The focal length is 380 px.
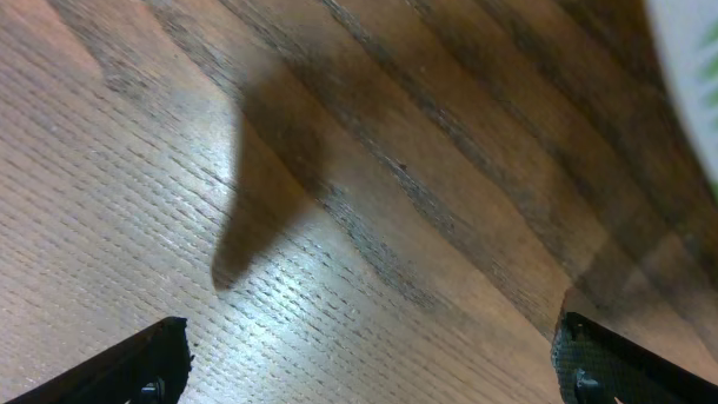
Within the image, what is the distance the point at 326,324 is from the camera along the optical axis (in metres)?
0.108

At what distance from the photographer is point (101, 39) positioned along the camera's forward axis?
8.1 centimetres

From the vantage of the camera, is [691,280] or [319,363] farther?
[319,363]

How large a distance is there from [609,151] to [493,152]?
0.078ft

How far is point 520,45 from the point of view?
7.2cm

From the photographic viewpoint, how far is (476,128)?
8.0cm

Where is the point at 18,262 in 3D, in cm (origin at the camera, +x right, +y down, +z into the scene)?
(-9.9, 1.7, 11.1)

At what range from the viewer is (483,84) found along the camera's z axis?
0.076 meters

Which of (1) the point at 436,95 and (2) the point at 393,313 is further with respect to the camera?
(2) the point at 393,313

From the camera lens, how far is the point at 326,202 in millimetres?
92

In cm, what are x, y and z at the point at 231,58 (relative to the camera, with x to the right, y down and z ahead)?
(-2.7, -3.0, 8.0)

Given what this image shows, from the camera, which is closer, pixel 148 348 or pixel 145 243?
pixel 148 348

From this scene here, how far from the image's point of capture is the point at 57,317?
0.120 m

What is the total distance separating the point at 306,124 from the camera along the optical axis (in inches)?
3.30

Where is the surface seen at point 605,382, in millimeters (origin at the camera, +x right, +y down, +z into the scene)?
(49, 35, 74)

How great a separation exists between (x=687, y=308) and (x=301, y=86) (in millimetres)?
107

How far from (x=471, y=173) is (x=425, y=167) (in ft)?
0.033

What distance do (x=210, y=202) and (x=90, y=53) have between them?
0.041 metres

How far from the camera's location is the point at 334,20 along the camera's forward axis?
75 mm

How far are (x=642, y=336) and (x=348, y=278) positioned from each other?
78 mm

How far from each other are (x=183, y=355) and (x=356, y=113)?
72mm
